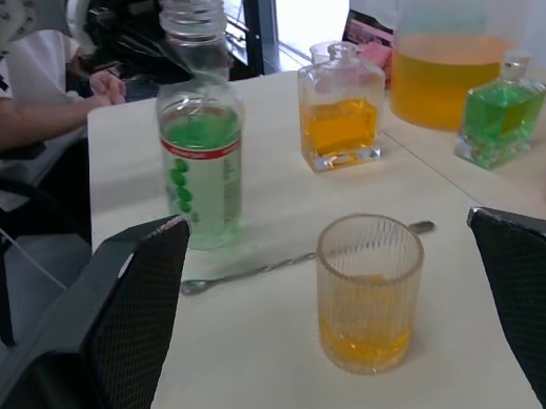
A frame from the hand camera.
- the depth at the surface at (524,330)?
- 3.1in
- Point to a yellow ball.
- No yellow ball in view, so I can't say.
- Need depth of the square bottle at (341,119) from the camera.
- 18.5in
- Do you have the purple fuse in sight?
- No
